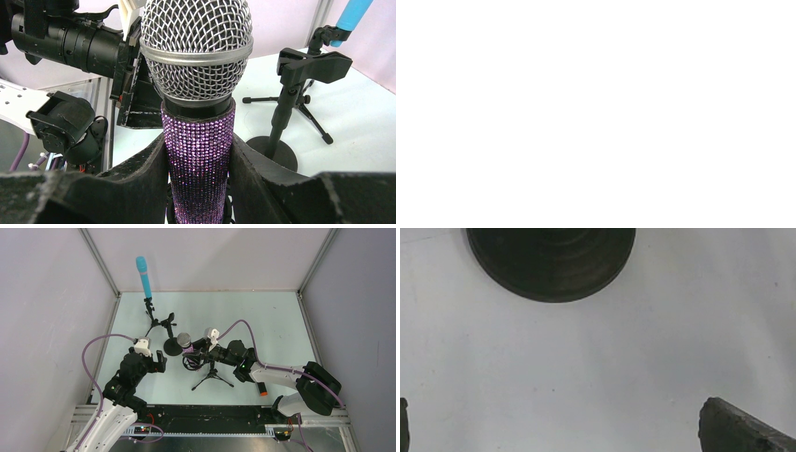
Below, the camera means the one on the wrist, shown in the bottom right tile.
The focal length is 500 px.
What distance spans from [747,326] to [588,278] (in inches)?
4.38

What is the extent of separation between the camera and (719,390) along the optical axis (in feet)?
1.058

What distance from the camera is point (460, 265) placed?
0.310 meters

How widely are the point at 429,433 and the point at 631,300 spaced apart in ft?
0.495

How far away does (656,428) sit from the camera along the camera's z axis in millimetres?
308

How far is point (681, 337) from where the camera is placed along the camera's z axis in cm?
32.7

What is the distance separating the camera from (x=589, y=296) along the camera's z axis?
32.2 cm

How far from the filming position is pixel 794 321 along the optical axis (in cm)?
34.6

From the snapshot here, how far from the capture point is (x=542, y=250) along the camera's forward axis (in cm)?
30.8

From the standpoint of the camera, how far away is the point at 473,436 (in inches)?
11.21

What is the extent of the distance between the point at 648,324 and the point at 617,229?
0.065 meters

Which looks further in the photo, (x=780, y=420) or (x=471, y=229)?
(x=780, y=420)

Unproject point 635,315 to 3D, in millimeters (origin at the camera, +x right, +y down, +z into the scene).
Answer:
(24, -16, 325)

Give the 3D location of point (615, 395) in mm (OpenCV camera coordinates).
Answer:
(10, 34, 308)

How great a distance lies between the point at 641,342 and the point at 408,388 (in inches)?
5.75

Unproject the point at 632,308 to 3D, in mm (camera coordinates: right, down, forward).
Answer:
(22, -20, 325)

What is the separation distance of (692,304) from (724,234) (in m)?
0.059

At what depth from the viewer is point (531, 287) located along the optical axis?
0.305 m
